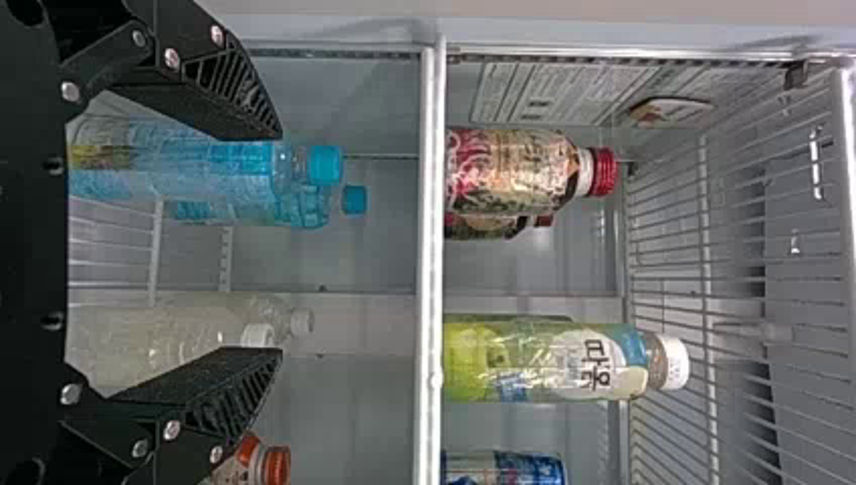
<question>Judging by the image, how wide do you think the cap located at (326,166) is? Report lengths in mm. Use a full sentence.</question>
<answer>In reality, the cap located at (326,166) is 25 mm wide.</answer>
<question>The cap located at (326,166) — depth? Report lengths in mm. Use a full sentence.</question>
<answer>The cap located at (326,166) is at a depth of 329 mm.</answer>
